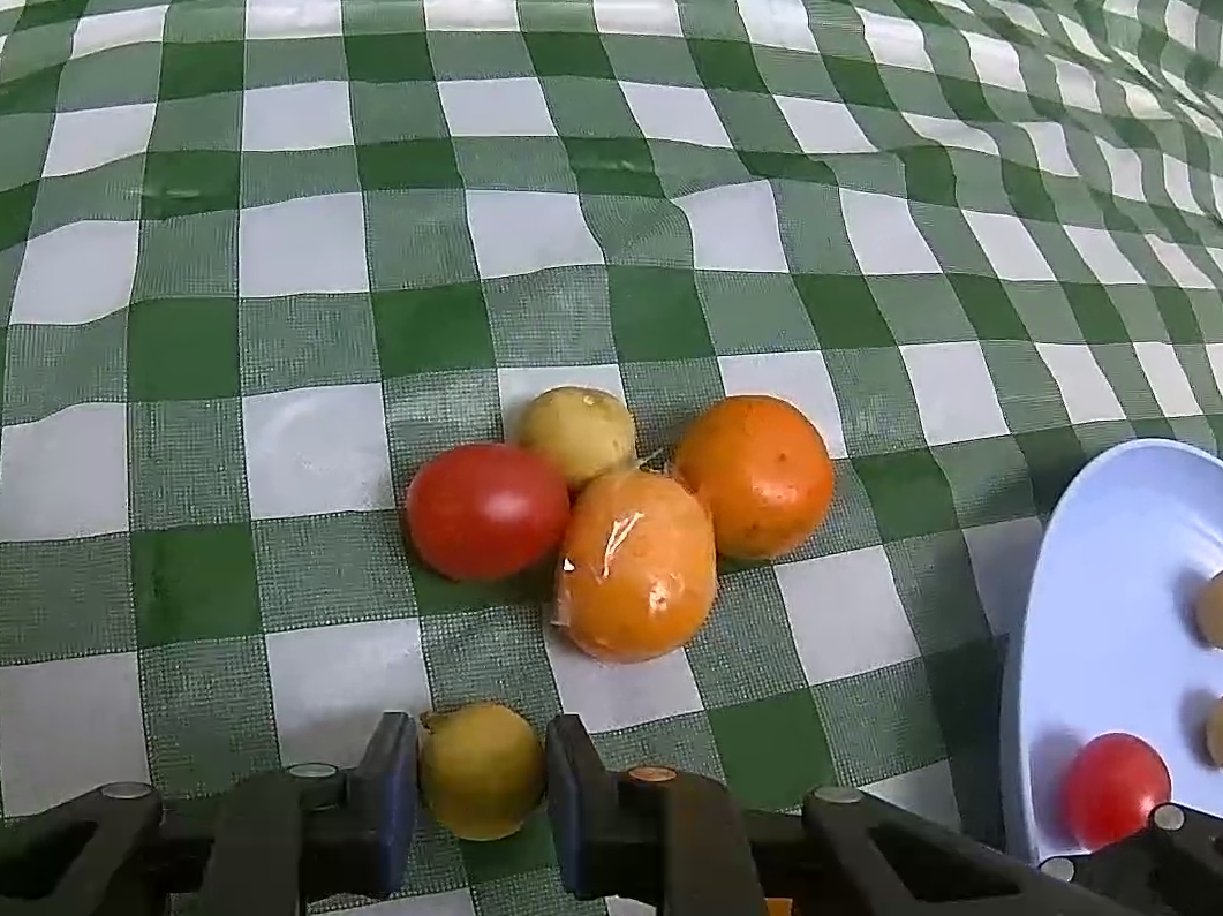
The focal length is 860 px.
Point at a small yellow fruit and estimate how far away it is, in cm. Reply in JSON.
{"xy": [482, 770], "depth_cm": 13.5}
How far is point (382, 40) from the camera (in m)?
0.249
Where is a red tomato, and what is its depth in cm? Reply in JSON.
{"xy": [1118, 787], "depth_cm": 15.8}
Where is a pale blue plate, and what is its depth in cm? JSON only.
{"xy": [1076, 589], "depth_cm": 19.9}
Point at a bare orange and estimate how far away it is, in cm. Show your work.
Location: (755, 476)
Opposite edges: (718, 402), (799, 546)
Size in the image = sqrt((799 - 718)^2 + (546 - 402)^2) = 165 px
Real size ≈ 3.8 cm
Distance = focal length * real size / size in the image = 860 * 3.8 / 165 = 19.8 cm
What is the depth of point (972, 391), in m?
0.225
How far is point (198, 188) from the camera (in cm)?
21.2
